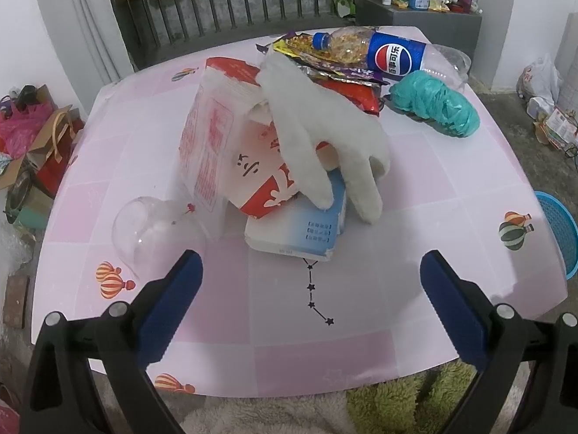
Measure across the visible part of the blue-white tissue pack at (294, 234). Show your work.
Real span ~ 7.2 cm
Edge pixels: (264, 252), (346, 206)
Apparent span = sqrt((346 - 264)**2 + (252 - 206)**2) = 94 px
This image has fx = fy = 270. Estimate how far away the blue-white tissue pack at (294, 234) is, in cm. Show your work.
Distance = focal length * real span / apparent span = 270 * 7.2 / 94 = 20.7 cm
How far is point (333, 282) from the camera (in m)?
0.202
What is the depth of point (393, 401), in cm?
13.5
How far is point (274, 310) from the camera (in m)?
0.190
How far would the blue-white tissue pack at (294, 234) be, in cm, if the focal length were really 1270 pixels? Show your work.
Distance = focal length * real span / apparent span = 1270 * 7.2 / 94 = 97.3 cm
